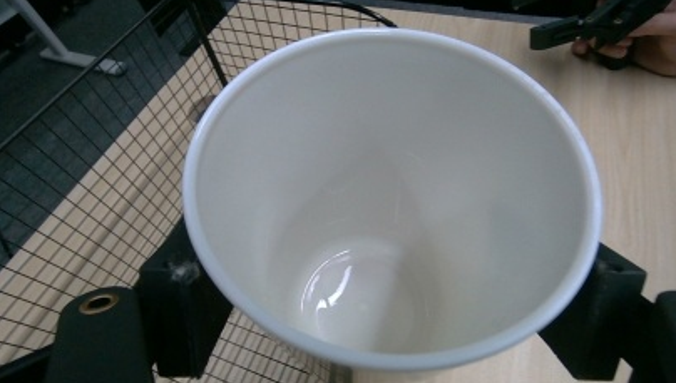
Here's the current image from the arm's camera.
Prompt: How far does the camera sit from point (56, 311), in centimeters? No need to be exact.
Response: ~31 centimeters

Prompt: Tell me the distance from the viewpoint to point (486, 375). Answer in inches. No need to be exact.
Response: ~10 inches

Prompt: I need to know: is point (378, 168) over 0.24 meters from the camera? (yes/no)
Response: no

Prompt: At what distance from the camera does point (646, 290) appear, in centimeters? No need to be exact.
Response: ~28 centimeters

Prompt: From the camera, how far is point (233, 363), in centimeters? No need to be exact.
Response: ~27 centimeters

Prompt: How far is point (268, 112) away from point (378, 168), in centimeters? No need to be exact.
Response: ~4 centimeters

